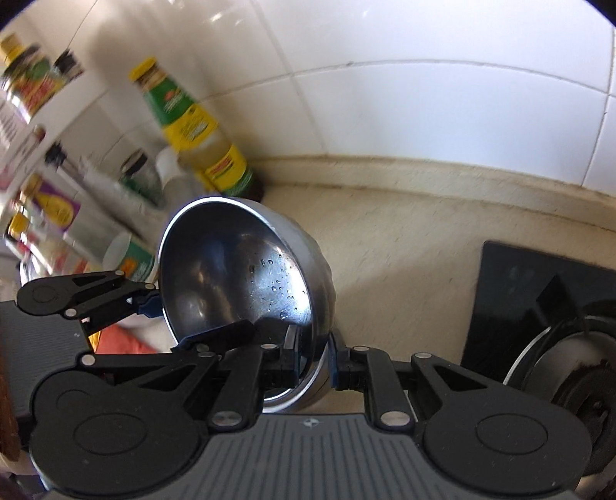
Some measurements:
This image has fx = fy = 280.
> What is the depth value of the spot at pixel <250, 91>? No need to be exact.
30 centimeters
> Straight-line distance, the spot at pixel <536, 158> to the spot at pixel <250, 91>? No need to be exact.
34 centimeters
> Give me the depth of the spot at pixel <118, 286>. No need to be exact.
15 centimeters
